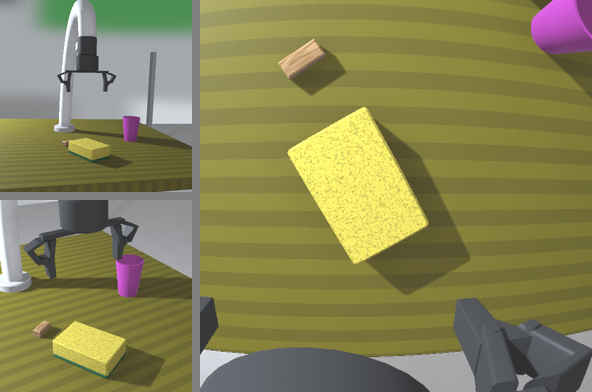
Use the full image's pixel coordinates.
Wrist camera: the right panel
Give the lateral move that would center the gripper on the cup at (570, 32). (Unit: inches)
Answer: The side-to-side move that centers the gripper on the cup at (570, 32) is 7.3 inches to the right.
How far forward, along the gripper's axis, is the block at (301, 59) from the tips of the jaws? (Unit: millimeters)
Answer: Along the tool axis, the block at (301, 59) sits beyond the tool tip by 179 millimeters.
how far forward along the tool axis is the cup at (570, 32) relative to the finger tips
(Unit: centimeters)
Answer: Projected onto the approach axis, the distance from the fingertips to the cup at (570, 32) comes to 13.3 centimeters.
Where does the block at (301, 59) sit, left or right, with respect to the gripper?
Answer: Relative to the gripper, the block at (301, 59) is on the left.
